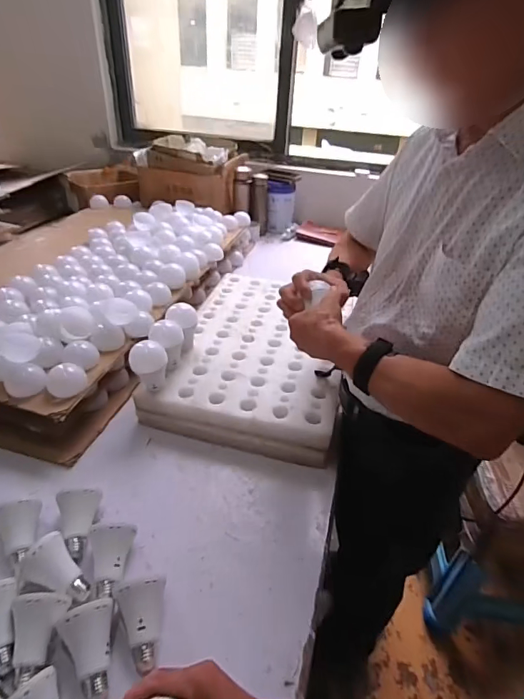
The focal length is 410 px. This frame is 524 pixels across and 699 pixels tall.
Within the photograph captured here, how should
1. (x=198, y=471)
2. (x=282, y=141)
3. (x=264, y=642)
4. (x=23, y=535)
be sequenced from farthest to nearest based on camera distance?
(x=282, y=141)
(x=198, y=471)
(x=23, y=535)
(x=264, y=642)

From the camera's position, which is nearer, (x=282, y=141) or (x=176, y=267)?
(x=176, y=267)

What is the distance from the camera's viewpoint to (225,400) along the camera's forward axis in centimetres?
74.6

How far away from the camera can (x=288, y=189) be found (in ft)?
5.376

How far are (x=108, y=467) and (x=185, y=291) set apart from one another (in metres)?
0.495

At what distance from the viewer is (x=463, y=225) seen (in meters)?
0.494

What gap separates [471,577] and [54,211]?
1.942 meters

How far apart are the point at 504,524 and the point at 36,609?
94.8 centimetres

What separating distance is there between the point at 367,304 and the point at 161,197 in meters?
1.181

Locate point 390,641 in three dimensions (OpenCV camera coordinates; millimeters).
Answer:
(354, 805, 1132)

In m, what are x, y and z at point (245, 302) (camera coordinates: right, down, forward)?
(-0.041, -0.120, 1.053)

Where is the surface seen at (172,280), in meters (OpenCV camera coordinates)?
(-0.224, -0.172, 1.025)

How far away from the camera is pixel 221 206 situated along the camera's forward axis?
62.19 inches

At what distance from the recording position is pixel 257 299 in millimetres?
1068

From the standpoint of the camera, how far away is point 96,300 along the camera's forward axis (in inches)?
35.78

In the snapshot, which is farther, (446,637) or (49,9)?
(49,9)

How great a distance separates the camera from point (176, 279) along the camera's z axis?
1.032 m

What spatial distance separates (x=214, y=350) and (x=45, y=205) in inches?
50.57

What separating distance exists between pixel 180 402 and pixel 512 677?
1165 mm

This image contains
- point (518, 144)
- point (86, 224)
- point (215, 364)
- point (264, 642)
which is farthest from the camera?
point (86, 224)

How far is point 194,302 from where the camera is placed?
114.4 centimetres

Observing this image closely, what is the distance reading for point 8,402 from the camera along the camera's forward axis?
2.288ft

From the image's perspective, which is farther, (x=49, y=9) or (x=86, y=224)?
(x=49, y=9)
